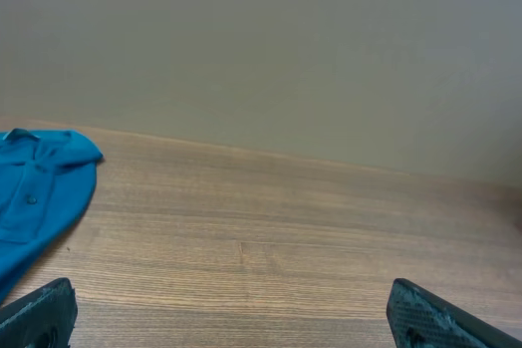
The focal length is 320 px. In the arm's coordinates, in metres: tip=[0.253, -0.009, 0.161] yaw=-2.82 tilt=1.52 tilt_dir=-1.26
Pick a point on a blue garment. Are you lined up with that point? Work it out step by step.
Blue garment: at (5, 189)
Going straight down, the gripper lands: below the picture
Gap right in the picture ≈ -0.230 m
Gap up in the picture ≈ 0.238 m
Picture right, in the arm's axes = (cos(yaw), sin(yaw)) = (cos(-2.82), sin(-2.82)) = (-0.949, -0.316)
Picture up, in the arm's axes = (-sin(yaw), cos(yaw)) = (0.316, -0.949)
Move = gap right × picture right + gap up × picture up = -0.230 × (-0.949, -0.316) + 0.238 × (0.316, -0.949) = (0.293, -0.153) m
Goal = tip + move = (0.253, -0.009) + (0.293, -0.153) = (0.546, -0.162) m
Distance to move = √(0.293² + (-0.153)²) = 0.331 m
Lined up (within 0.02 m)? 0.331 ≥ 0.02, so no
